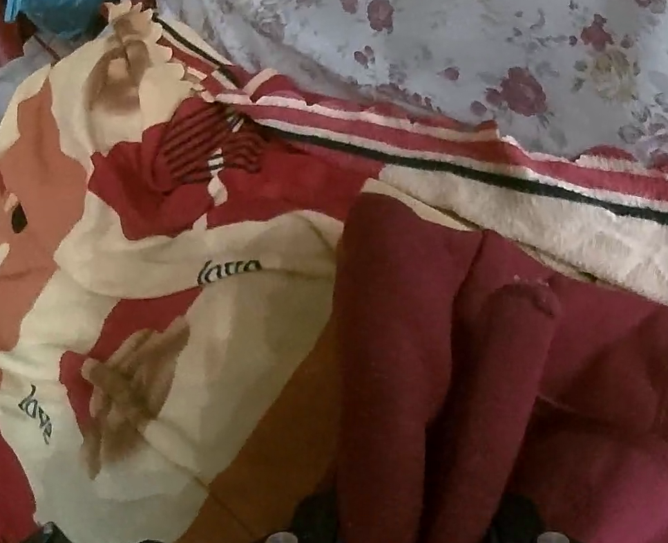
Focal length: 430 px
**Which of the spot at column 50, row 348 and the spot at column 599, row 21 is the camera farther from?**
the spot at column 50, row 348

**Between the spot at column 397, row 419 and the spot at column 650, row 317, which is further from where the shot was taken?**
the spot at column 650, row 317

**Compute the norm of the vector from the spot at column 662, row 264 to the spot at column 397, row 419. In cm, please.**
about 13.8 centimetres

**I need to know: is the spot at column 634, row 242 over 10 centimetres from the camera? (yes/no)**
yes

